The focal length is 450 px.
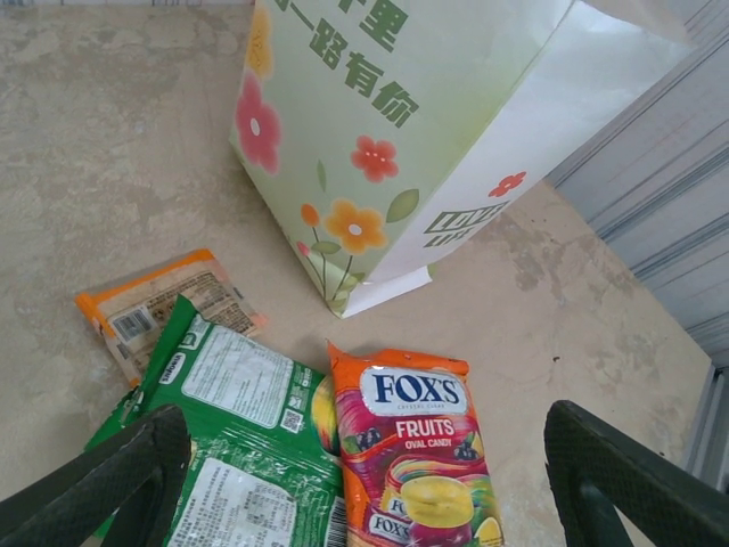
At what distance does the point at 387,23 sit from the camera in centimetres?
20.5

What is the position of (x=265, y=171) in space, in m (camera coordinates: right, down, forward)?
(-0.069, -0.072, 0.324)

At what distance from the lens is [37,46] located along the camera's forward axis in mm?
368

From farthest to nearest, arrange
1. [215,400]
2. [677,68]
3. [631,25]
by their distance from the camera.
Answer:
[677,68] → [215,400] → [631,25]

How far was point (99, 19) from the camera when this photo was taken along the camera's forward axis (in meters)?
0.415

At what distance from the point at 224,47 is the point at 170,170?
0.634 feet

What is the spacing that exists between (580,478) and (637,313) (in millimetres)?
572

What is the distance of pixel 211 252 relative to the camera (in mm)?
340

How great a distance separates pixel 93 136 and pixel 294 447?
284mm

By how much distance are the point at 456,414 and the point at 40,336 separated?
0.277 m

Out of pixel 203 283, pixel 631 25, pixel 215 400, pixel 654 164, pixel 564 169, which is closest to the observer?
pixel 631 25

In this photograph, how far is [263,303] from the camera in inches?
13.29

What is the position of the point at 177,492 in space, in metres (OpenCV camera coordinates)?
(-0.038, 0.046, 0.091)

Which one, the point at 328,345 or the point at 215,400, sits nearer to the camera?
the point at 215,400

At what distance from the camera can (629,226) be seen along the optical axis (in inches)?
25.57

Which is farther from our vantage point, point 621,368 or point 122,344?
point 621,368

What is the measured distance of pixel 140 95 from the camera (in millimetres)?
389

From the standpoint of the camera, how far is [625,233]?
655mm

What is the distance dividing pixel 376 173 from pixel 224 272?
0.482ft

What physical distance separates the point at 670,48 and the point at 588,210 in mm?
501

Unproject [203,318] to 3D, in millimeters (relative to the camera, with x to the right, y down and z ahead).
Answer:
(-106, 32, 300)

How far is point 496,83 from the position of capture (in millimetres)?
202

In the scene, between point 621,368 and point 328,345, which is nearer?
point 328,345
